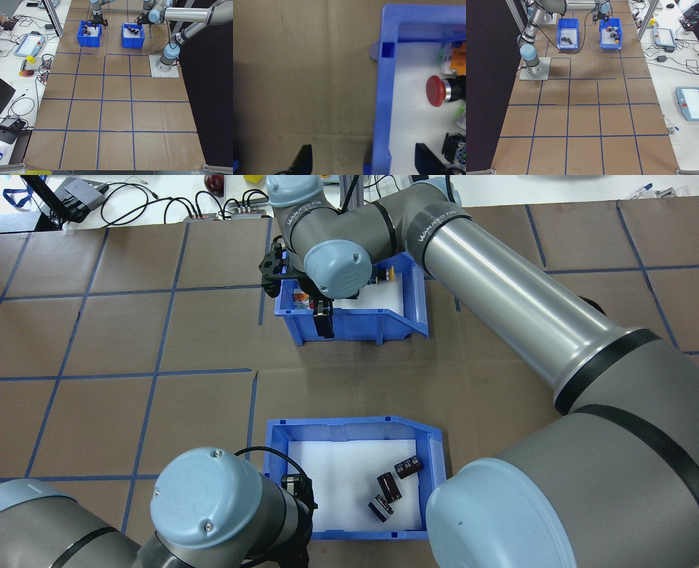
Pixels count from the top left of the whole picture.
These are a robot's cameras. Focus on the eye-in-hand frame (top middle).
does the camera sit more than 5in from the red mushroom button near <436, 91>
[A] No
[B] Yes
[B]
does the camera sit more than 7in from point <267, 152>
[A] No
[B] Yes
[B]
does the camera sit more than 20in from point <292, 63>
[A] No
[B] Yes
[A]
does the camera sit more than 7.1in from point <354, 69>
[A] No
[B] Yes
[B]
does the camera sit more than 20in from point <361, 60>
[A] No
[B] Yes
[A]
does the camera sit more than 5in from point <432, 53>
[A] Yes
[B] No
[A]
